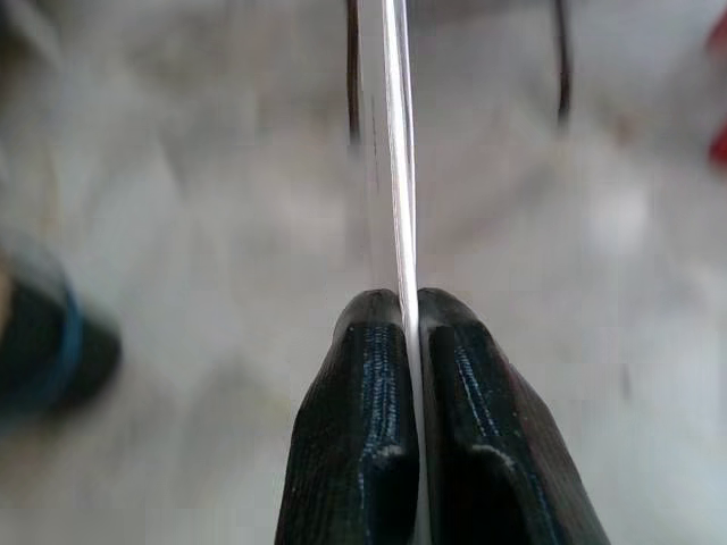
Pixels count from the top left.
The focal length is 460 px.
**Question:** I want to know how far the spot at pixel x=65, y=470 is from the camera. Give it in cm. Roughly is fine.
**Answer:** The camera is 86 cm from the spot at pixel x=65, y=470.

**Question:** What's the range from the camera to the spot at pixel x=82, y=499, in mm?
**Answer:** It's about 834 mm away.

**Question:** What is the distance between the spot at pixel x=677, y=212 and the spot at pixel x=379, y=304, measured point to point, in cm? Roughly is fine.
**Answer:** About 96 cm, straight-line.

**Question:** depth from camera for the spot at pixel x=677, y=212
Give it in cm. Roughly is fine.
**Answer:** It's roughly 84 cm from the lens.

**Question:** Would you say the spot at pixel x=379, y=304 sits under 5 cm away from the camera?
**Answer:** no

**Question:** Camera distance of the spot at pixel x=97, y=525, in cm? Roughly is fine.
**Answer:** The camera is 81 cm from the spot at pixel x=97, y=525.

